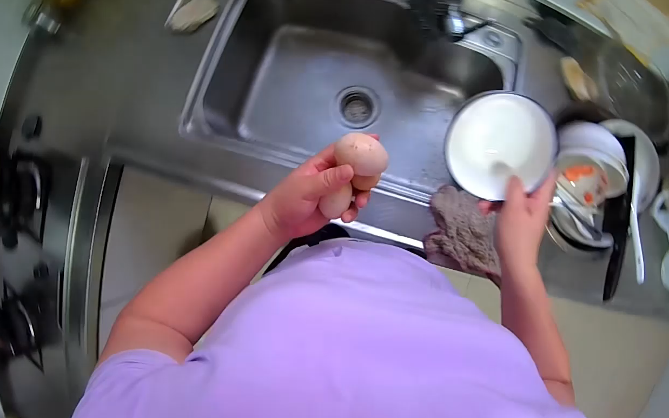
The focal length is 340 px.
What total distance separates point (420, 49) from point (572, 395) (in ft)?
2.456

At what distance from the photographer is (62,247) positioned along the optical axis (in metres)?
0.615

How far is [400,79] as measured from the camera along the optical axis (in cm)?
76.9

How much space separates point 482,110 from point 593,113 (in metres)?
0.306

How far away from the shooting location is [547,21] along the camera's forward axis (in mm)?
516

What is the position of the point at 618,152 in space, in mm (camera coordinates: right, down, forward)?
(446, -90, 379)

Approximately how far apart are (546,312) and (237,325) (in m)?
0.340

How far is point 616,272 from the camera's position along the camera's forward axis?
41.1cm

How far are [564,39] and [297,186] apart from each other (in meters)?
0.651

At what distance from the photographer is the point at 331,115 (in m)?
0.803

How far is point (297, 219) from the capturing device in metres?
0.344

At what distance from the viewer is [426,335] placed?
0.199 meters

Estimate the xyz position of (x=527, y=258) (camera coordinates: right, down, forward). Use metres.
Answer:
(0.211, 0.055, 0.321)

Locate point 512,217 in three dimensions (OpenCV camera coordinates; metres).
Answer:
(0.194, 0.009, 0.328)

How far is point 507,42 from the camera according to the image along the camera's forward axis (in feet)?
1.841

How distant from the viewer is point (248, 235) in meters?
0.340
